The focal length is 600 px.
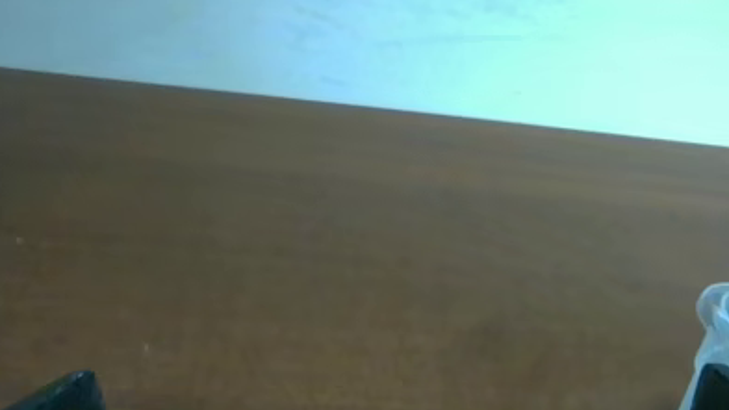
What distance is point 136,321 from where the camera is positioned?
1.120 feet

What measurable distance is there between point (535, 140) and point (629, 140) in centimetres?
11.1

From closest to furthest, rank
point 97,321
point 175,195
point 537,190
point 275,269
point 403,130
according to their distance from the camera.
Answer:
point 97,321, point 275,269, point 175,195, point 537,190, point 403,130

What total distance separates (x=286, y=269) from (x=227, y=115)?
9.33 inches

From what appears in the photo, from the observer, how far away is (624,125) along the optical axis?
0.620 metres

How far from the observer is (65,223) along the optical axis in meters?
0.413

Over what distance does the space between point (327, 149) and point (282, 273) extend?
175 mm

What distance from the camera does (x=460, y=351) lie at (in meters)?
0.341

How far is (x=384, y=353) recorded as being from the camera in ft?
1.104

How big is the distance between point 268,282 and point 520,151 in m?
0.302

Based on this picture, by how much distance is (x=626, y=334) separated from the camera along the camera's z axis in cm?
36.4

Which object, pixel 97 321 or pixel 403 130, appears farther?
pixel 403 130

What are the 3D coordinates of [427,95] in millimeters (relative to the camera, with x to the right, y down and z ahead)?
(66, -113, 617)

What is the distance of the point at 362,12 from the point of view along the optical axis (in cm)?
57.8

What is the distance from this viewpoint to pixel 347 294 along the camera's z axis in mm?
375

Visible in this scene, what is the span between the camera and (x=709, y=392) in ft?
0.287

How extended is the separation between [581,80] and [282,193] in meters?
0.334

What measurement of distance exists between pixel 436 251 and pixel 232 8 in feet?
1.072

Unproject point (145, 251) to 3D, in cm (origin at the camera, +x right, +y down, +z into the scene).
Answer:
(-13.9, 2.9, 39.5)

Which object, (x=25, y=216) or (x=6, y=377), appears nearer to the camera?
(x=6, y=377)

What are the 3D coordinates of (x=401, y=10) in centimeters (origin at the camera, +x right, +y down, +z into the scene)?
(3.6, -18.8, 57.5)

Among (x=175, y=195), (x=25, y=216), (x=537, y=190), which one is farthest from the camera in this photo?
(x=537, y=190)
